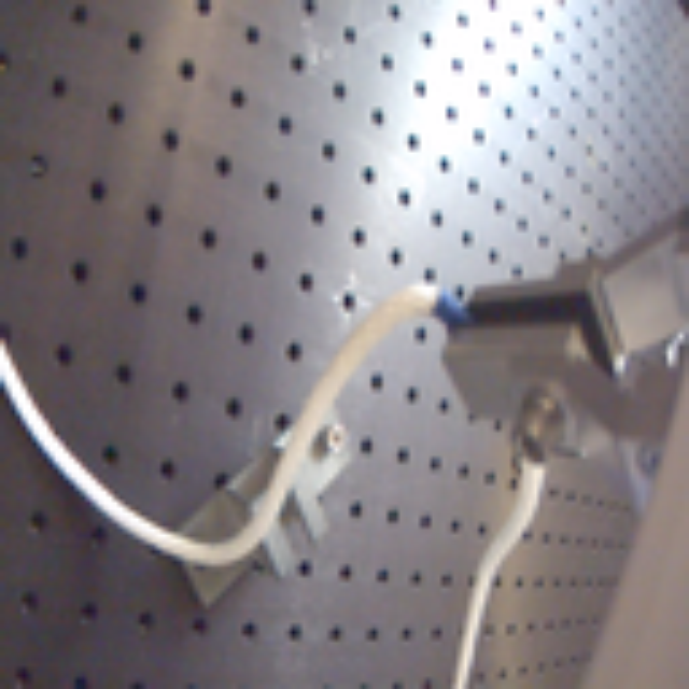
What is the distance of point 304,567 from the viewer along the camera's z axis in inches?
10.77

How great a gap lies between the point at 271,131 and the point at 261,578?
15.3 centimetres

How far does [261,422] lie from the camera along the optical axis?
0.249m

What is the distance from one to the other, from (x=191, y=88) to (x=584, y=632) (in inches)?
16.72

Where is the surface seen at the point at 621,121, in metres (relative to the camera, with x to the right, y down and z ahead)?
(0.241, -0.151, 0.447)

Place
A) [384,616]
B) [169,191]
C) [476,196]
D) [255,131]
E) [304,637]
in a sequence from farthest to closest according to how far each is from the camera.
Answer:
[476,196] > [384,616] > [304,637] > [255,131] > [169,191]

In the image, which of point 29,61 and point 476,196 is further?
point 476,196

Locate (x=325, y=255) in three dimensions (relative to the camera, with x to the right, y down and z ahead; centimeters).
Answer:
(-1.1, -3.3, 26.7)

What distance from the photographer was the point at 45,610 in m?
0.192

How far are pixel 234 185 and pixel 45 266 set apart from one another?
0.279 ft

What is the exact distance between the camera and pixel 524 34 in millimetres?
360

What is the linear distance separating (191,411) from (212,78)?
10.8 cm

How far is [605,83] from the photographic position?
1.407ft

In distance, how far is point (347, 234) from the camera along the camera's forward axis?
0.901ft

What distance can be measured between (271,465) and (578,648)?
0.326 metres

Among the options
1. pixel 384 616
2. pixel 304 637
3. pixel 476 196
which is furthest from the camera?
pixel 476 196

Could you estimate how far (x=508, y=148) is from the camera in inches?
13.70

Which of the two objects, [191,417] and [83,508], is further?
[191,417]

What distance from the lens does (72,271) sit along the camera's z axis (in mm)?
203

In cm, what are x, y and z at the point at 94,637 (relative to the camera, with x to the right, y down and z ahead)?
(-10.4, 8.9, 20.4)

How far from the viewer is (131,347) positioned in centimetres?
21.4

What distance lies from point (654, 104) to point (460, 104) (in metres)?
0.304

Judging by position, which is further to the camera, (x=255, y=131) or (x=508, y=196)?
(x=508, y=196)
